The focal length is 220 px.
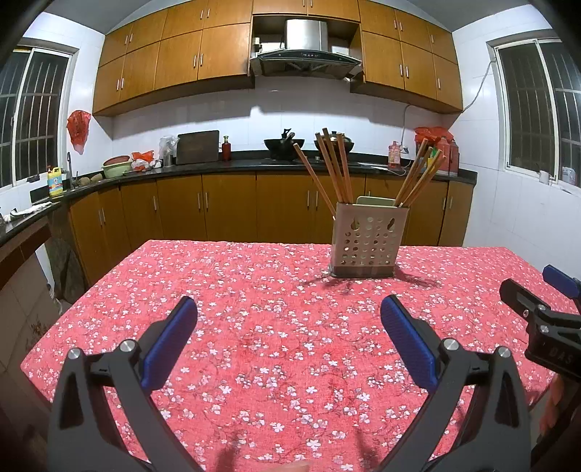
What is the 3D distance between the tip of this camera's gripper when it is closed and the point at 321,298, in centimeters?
23.6

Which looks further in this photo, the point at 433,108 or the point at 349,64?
the point at 433,108

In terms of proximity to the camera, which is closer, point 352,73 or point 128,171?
point 352,73

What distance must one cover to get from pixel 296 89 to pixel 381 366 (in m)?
2.099

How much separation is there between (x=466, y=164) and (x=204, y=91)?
2.550 metres

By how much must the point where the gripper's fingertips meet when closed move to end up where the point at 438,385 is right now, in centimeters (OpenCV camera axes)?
(4.7, 1.2, -8.5)

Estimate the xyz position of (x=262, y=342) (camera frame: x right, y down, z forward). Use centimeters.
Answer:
(-3.5, 13.3, 26.0)

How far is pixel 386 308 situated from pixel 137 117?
101.97 inches

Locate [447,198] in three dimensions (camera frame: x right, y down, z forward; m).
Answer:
(1.331, -0.329, 1.526)

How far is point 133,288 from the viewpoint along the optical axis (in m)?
0.336

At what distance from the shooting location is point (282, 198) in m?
1.489

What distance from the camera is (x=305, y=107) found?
1765mm

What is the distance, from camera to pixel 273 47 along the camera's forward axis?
4.953ft

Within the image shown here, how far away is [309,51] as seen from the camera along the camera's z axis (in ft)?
3.954

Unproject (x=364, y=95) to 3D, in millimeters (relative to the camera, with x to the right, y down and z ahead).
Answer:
(706, -1341, 1728)

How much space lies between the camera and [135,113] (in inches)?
64.81

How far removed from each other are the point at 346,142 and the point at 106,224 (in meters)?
1.904

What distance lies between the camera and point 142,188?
139.1cm

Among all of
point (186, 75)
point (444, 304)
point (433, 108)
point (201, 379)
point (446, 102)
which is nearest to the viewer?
point (201, 379)

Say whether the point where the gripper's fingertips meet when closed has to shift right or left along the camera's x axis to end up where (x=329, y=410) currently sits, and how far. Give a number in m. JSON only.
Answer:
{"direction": "right", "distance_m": 0.039}

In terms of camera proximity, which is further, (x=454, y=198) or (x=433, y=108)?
(x=433, y=108)

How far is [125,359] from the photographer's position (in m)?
0.053

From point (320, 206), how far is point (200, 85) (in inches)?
55.85

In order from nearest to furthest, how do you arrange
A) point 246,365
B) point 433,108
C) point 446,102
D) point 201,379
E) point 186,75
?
point 201,379 < point 246,365 < point 186,75 < point 446,102 < point 433,108

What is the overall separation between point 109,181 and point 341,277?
1.754 meters

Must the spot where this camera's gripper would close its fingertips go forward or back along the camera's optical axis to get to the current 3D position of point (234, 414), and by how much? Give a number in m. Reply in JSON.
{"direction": "forward", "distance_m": 0.030}

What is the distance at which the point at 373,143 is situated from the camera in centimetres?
189.7
